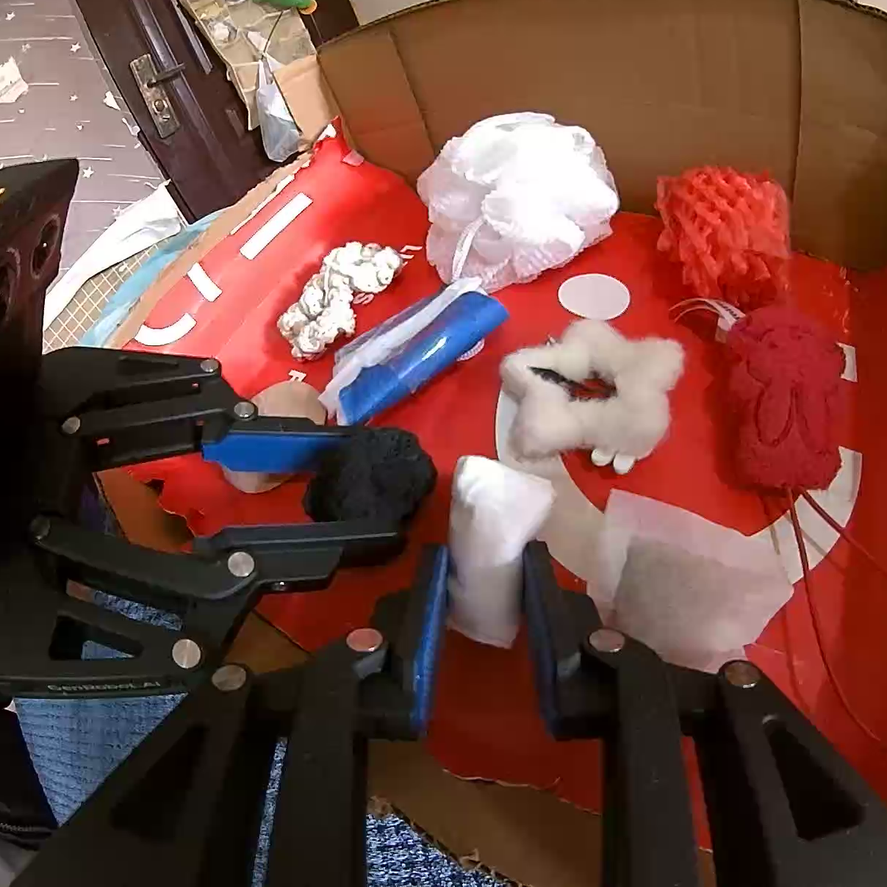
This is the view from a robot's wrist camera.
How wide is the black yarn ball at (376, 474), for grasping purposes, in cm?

3.6 centimetres wide.

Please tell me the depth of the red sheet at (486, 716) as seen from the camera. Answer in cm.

I'd estimate 10.4 centimetres.

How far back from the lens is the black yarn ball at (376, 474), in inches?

That's 4.9 inches.

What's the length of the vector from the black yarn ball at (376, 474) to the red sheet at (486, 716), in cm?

They're about 7.3 centimetres apart.

